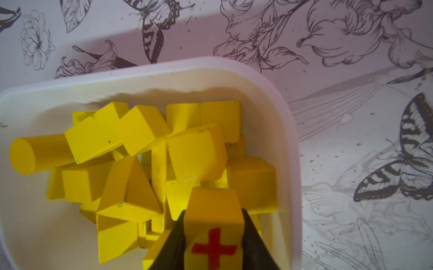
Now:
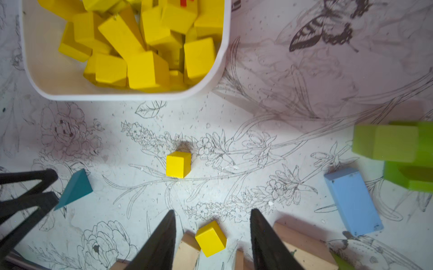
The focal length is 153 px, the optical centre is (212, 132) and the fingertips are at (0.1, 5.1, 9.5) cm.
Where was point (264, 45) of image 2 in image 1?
[318, 190]
